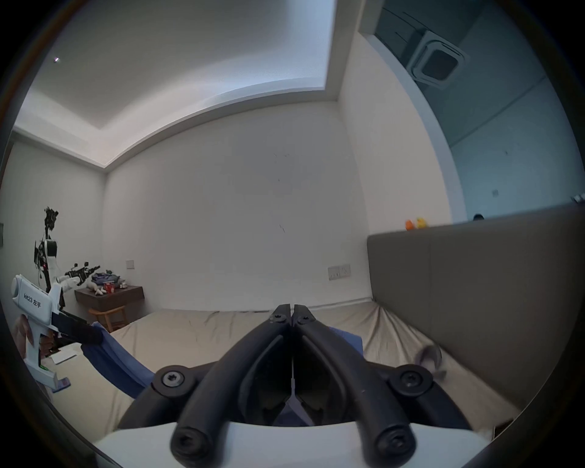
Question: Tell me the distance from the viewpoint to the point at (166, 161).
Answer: 5 feet.

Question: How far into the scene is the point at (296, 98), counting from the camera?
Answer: 4 feet.

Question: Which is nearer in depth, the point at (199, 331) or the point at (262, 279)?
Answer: The point at (199, 331).

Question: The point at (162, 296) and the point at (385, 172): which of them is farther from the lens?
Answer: The point at (162, 296).

